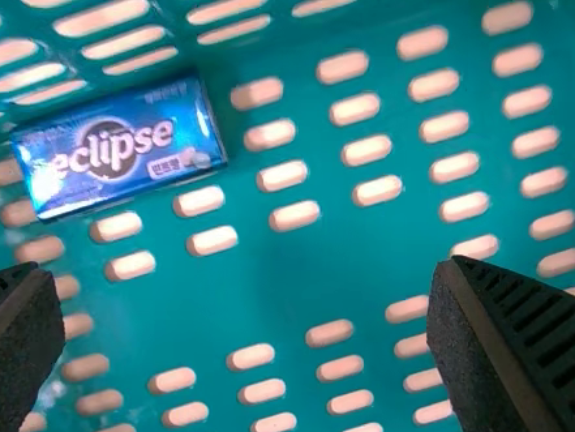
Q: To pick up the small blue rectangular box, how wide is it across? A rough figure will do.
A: around 37 mm
